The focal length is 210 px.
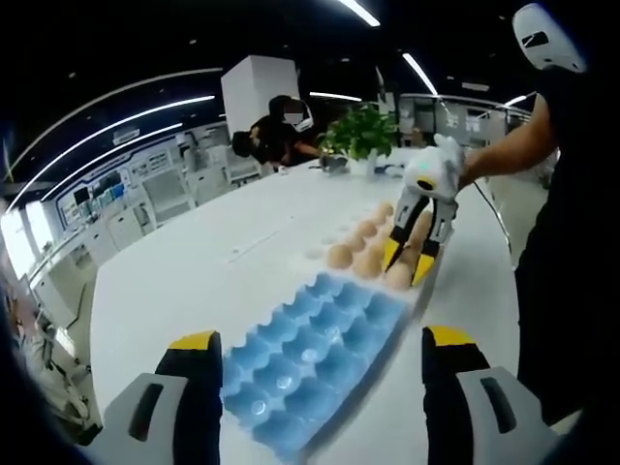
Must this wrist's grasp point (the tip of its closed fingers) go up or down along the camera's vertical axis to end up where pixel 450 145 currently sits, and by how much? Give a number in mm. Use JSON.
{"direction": "up", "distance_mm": 160}

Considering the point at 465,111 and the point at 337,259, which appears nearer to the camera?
the point at 337,259

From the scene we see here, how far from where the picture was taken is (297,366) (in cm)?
18.9

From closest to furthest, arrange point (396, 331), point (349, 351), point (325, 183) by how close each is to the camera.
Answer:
point (349, 351)
point (396, 331)
point (325, 183)

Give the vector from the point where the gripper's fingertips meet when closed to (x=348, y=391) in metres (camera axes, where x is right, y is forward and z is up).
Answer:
(0.032, 0.032, -0.100)

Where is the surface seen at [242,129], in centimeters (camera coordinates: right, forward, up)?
(-133.8, 314.4, 190.0)

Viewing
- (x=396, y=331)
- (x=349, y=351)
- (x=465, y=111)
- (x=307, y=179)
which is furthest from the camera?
(x=465, y=111)

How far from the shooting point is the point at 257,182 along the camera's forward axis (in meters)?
1.100

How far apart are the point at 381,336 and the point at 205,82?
514.1 cm

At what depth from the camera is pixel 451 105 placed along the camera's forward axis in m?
3.715

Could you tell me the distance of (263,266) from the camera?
408 millimetres

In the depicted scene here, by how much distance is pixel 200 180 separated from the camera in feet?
7.016

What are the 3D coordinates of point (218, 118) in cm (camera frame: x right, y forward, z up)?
(-282.4, 466.7, 333.5)

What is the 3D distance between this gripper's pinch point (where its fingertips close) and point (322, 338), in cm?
12.1

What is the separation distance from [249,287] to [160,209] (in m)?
1.797

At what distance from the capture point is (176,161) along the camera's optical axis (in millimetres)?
4947

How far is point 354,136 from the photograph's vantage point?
783mm

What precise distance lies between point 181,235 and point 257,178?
231.7cm

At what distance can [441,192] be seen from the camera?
22.3cm

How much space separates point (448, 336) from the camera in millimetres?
78

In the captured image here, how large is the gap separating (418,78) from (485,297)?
5.832m

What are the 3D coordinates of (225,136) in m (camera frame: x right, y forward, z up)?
(-2.748, 5.157, 2.966)

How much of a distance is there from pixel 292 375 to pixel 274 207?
1.907 feet

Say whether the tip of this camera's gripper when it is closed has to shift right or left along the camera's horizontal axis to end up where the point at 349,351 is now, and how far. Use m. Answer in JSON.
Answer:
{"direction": "right", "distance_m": 0.037}

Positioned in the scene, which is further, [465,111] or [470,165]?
[465,111]

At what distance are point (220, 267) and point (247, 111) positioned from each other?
337.7cm

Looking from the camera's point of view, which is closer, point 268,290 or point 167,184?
point 268,290
